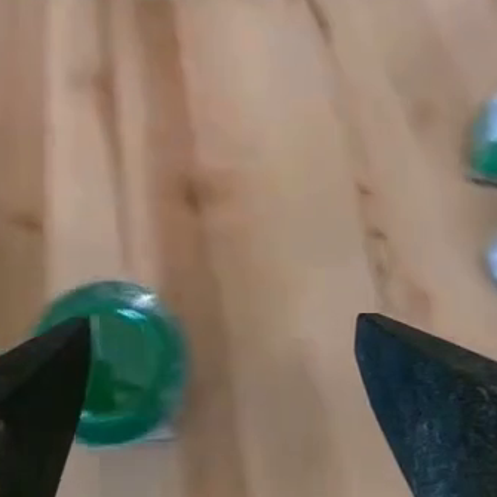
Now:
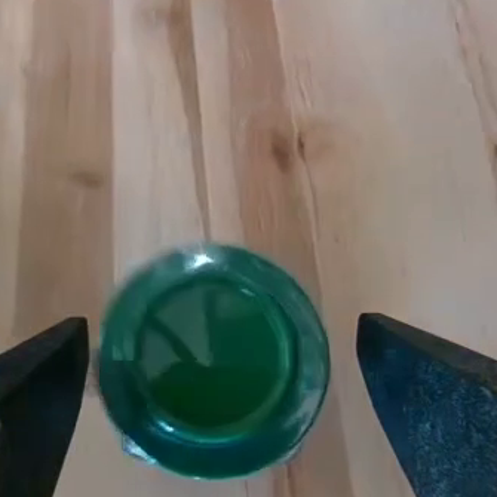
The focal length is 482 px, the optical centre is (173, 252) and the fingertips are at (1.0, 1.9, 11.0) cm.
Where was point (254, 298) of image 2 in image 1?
[133, 319]
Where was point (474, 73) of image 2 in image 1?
[345, 130]
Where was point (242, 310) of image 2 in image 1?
[124, 328]
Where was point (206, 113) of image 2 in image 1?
[129, 164]
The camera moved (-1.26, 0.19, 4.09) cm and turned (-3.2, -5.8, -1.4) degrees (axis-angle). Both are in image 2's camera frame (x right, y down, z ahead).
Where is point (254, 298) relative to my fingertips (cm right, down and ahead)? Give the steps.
Same point in image 1: (133, 319)
Lens distortion: small
Corrected for the turn = (133, 319) rotated by (3.2, 5.8, 1.4) degrees = (181, 291)
Disparity in x = 181 − 254 = -73 px
Pixels from centre = 181 − 173 = 8 px
Depth = (focal length × move right − pixels from centre × move ahead) ÷ disparity = (482 × (-1.26) − 8 × 4.09) ÷ (-73) = (-607.32 − 32.72) ÷ (-73) = -640.04 ÷ (-73) = 8.8 cm
Right of the camera = (x − centre x) × depth ÷ focal length = (254 − 173) × 8.8 ÷ 482 = 1.5 cm
Down from the camera = (y − centre y) × depth ÷ focal length = (298 − 252) × 8.8 ÷ 482 = 0.8 cm
From the fingertips = (right, down, depth) − fingertips = (1.5, 0.8, 8.8) − (1.0, 1.9, 11.0) = (0.5, -1.1, -2.2) cm
Between the fingers? maybe
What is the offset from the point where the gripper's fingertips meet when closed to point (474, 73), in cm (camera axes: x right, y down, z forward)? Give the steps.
Same point in image 1: (345, 130)
Lens distortion: small
Corrected for the turn = (345, 130) rotated by (3.2, 5.8, 1.4) degrees = (409, 100)
Disparity in x = 409 − 474 = -65 px
Pixels from centre = 409 − 173 = 236 px
Depth = (focal length × move right − pixels from centre × move ahead) ÷ disparity = (482 × (-1.26) − 236 × 4.09) ÷ (-65) = (-607.32 − 965.24) ÷ (-65) = -1572.56 ÷ (-65) = 24.2 cm
Right of the camera ≈ 15.3 cm
Down from the camera ≈ -9.1 cm
From the fingertips = (right, down, depth) − fingertips = (15.3, -9.1, 24.2) − (1.0, 1.9, 11.0) = (14.3, -11.0, 13.2) cm
Between the fingers? no
